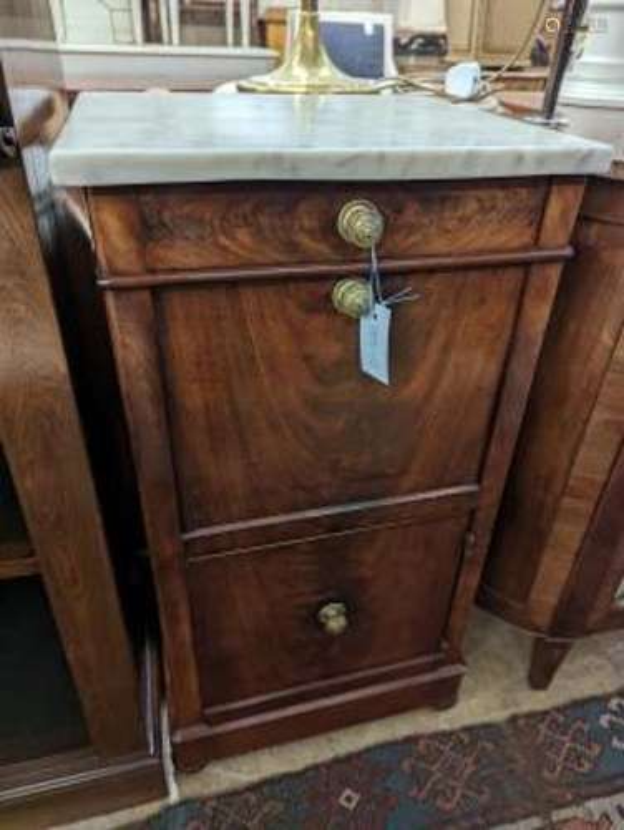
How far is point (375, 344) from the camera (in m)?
0.606
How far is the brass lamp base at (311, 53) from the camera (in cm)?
96.7
